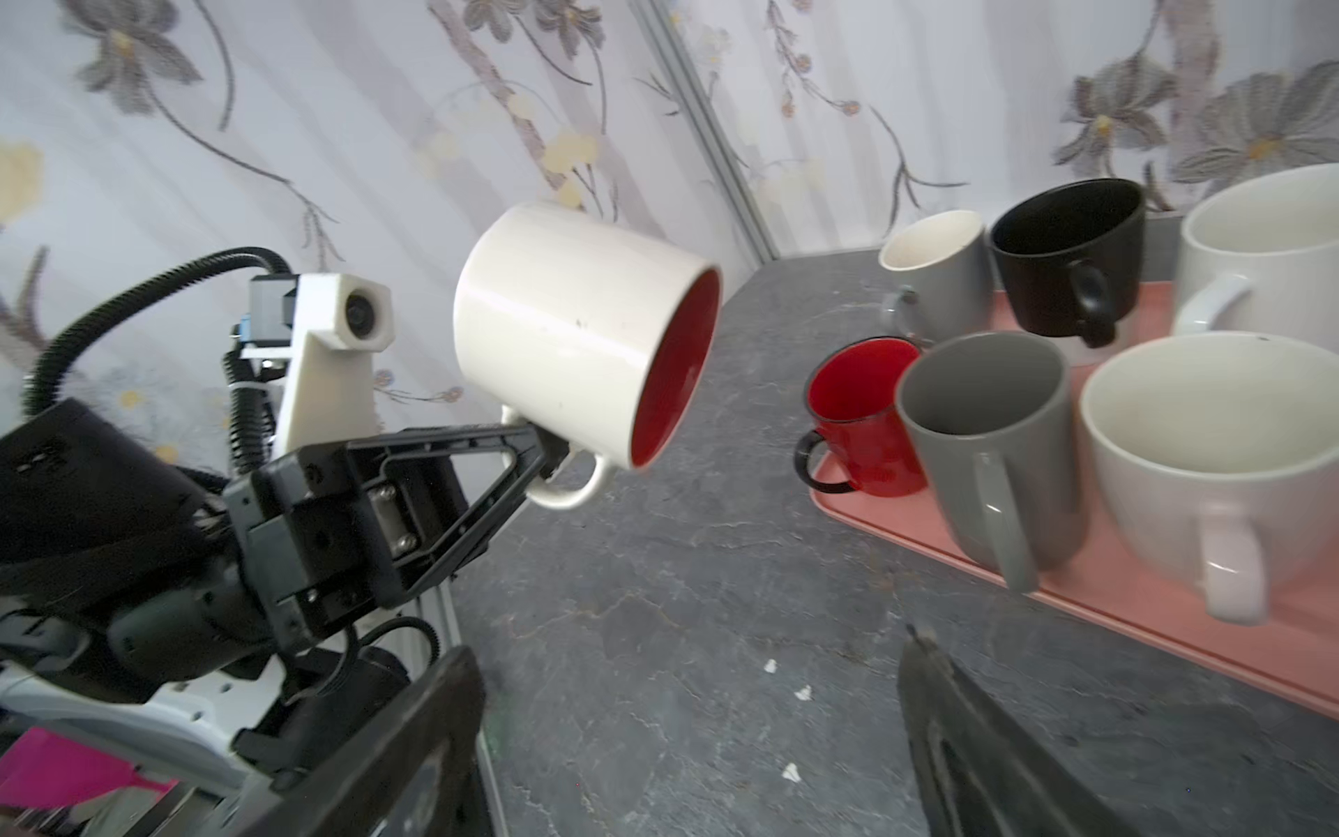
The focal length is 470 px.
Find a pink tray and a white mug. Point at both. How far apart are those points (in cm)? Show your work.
Pink tray: pixel (1164, 617), depth: about 23.5 cm
White mug: pixel (588, 309), depth: about 15.7 cm
Difference in the image plane: about 30.1 cm
Depth difference = 23.5 - 15.7 = 7.8 cm
Distance = sqrt(difference in the image plane^2 + depth difference^2) = sqrt(30.1^2 + 7.8^2) = 31.1 cm
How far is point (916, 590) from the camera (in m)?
0.311
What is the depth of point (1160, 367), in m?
0.227
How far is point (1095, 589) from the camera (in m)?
0.258
